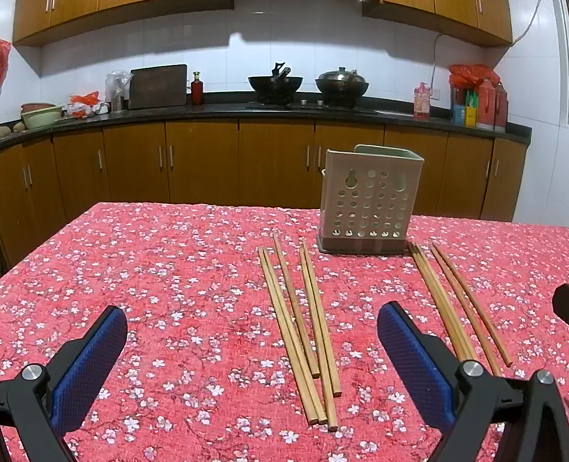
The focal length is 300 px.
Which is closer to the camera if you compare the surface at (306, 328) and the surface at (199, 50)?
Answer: The surface at (306, 328) is in front.
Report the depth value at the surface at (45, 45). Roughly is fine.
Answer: That's 5ft.
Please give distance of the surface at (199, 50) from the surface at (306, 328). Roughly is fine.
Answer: approx 7ft
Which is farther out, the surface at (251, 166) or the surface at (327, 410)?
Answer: The more distant is the surface at (251, 166).
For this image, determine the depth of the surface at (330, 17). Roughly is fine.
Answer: Roughly 5ft.
